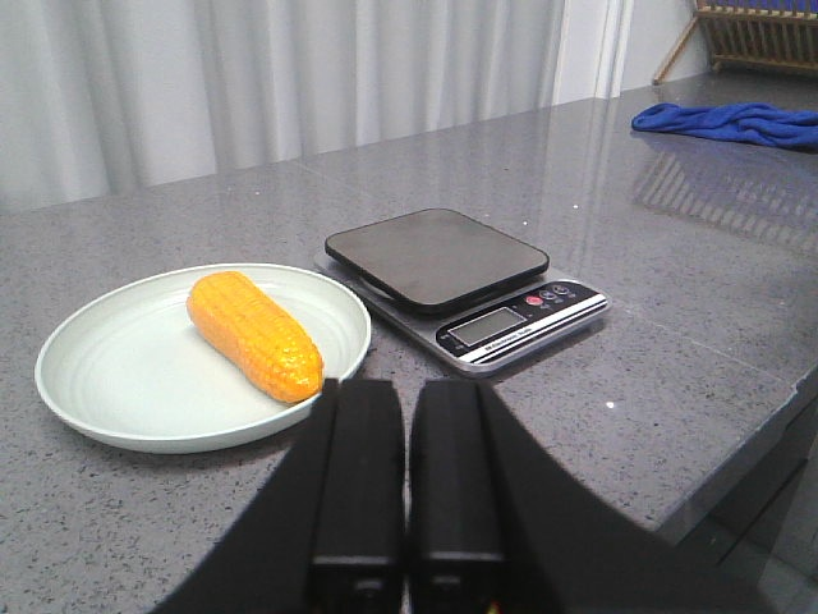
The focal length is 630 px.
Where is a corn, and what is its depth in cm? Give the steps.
Location: (243, 322)
Edge pixels: (234, 362), (283, 308)
Size in pixels = √((283 − 234)² + (362 − 308)²) = 73 px
Actual size ≈ 4.4 cm
Depth = focal length × actual size ÷ size in pixels = 630 × 4.4 ÷ 73 = 38.0 cm
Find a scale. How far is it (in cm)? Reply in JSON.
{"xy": [469, 291], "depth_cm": 43.6}
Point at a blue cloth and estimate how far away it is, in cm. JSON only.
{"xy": [748, 122], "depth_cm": 91.6}
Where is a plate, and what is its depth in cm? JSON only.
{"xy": [125, 371], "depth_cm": 40.1}
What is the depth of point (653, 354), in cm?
42.2
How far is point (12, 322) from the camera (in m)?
0.46
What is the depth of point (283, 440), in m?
0.35
